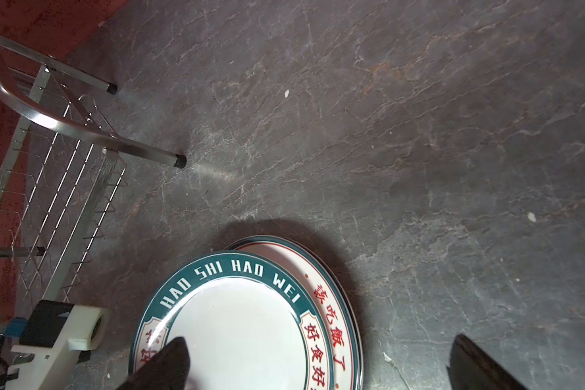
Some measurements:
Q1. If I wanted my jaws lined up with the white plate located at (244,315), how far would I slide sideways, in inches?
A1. 2.4 inches to the left to line up with the white plate located at (244,315).

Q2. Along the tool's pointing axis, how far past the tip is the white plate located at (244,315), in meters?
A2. The white plate located at (244,315) is 0.111 meters ahead.

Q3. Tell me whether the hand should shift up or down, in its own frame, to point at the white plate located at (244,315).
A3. For pointing at the white plate located at (244,315), the required vertical shift in gripper coordinates is down.

